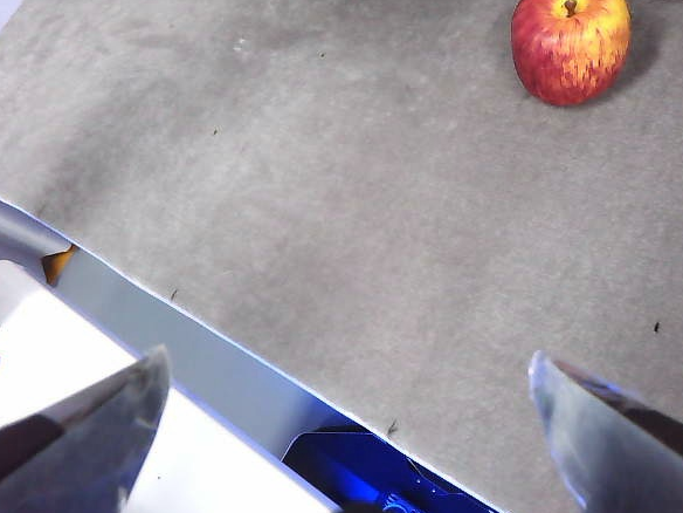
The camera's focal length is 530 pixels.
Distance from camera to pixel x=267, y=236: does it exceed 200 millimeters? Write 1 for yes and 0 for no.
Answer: 1
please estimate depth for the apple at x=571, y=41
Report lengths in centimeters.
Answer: In camera coordinates, the apple at x=571, y=41 has a depth of 30.7 centimeters.
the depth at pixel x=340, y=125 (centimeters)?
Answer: The estimated depth of pixel x=340, y=125 from the camera is 43.6 centimeters.
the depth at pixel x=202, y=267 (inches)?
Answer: The distance between the lens and pixel x=202, y=267 is 17.2 inches.
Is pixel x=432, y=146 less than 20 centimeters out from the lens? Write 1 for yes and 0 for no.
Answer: 0
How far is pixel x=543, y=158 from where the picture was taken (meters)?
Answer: Relative to the camera, pixel x=543, y=158 sits at a depth of 0.353 meters.
